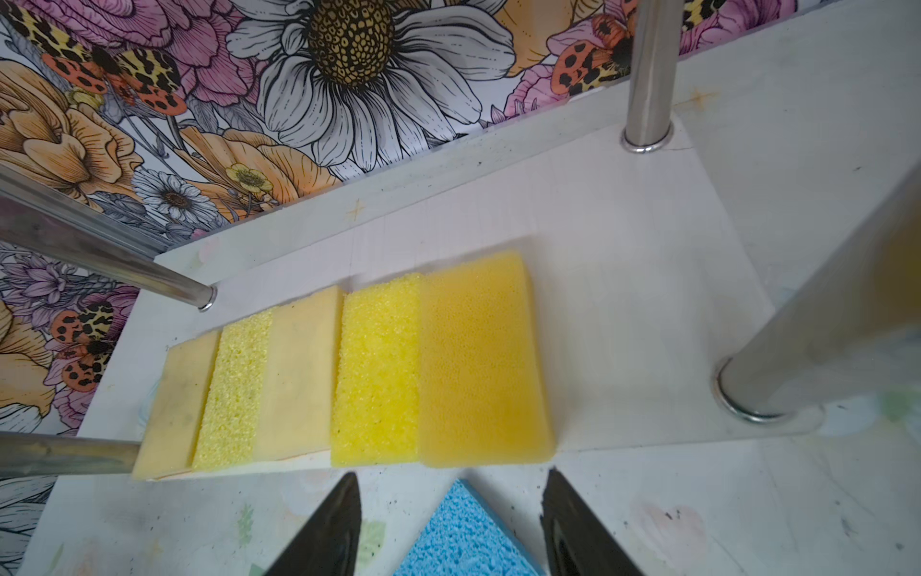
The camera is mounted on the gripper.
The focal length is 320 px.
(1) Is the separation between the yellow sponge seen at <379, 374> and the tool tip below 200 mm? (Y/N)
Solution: Y
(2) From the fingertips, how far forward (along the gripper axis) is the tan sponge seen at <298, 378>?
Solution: 130 mm
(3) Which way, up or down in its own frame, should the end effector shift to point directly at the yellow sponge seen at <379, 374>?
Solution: down
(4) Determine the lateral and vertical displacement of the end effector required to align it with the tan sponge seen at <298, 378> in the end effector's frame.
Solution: 117 mm left / 70 mm down
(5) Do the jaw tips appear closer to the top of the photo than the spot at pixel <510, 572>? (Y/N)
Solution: Y
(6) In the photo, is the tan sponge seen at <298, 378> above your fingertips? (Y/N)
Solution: Y
